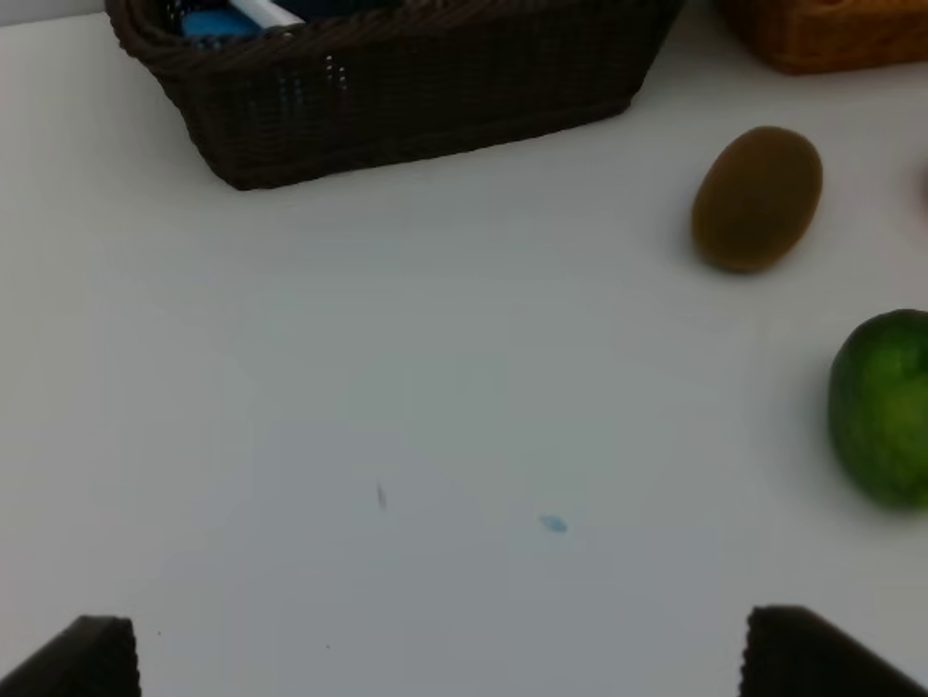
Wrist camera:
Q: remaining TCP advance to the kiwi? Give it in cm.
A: ~36.1 cm
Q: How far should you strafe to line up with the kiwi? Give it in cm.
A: 16.0 cm right
